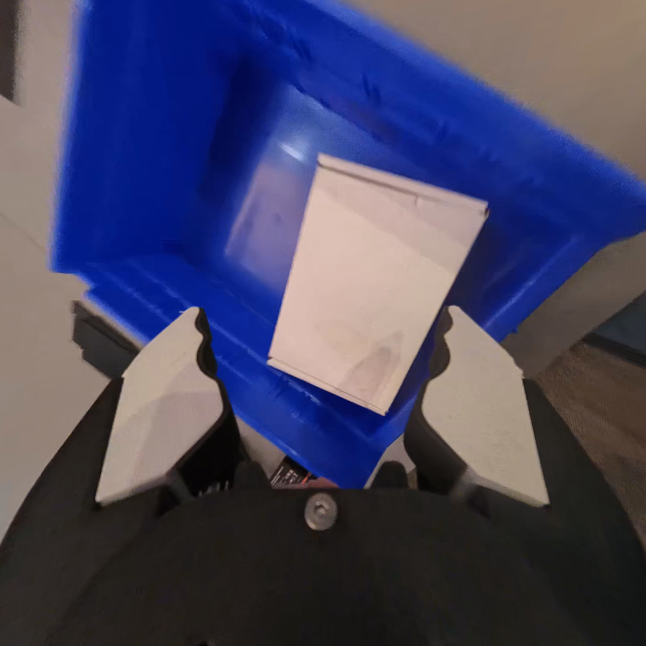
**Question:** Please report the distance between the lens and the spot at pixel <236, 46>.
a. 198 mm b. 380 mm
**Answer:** a

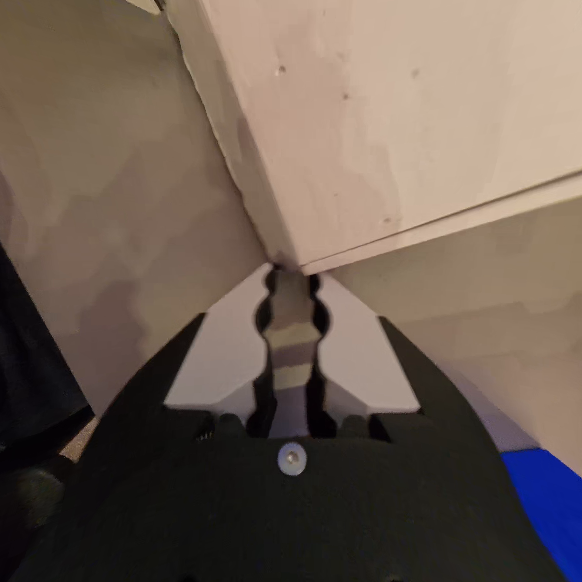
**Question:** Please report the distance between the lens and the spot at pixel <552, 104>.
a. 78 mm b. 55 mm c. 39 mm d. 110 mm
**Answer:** a

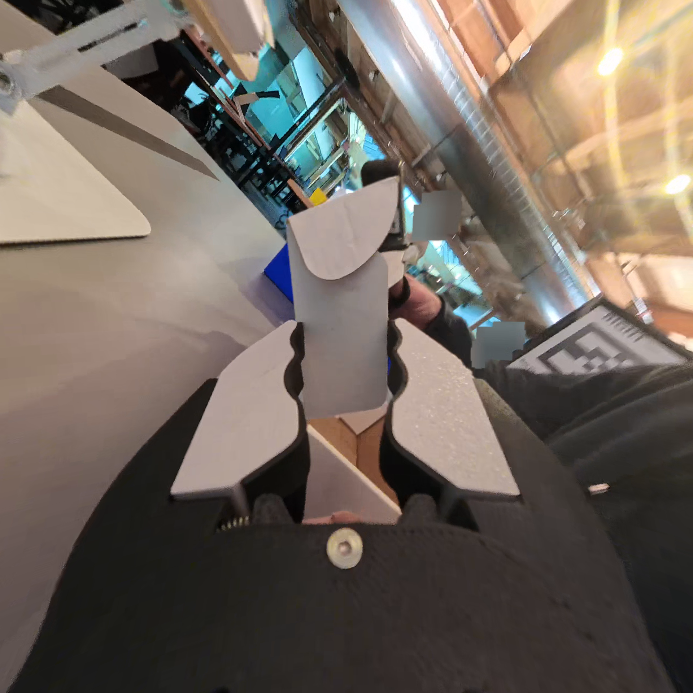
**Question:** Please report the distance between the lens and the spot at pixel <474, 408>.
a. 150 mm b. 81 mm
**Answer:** b

